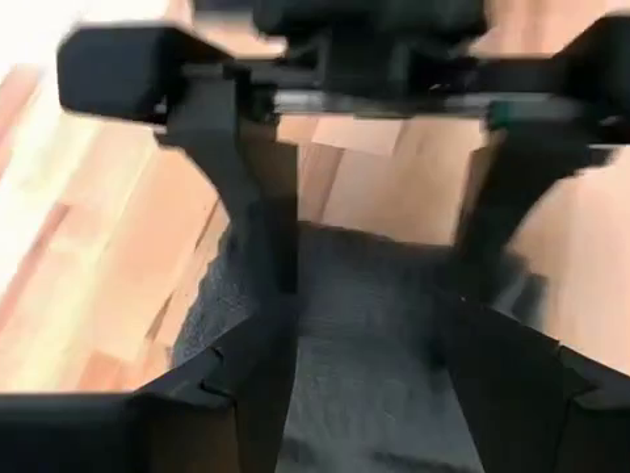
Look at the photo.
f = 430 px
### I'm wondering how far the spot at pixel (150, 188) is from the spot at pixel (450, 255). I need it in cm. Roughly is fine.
17 cm

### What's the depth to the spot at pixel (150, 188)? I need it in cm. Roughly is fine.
24 cm

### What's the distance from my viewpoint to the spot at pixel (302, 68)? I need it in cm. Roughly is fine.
14 cm

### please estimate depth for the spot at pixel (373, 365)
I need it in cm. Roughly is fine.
18 cm

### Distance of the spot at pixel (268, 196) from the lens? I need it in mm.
157 mm

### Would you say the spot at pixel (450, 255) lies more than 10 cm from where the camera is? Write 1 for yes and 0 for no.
1

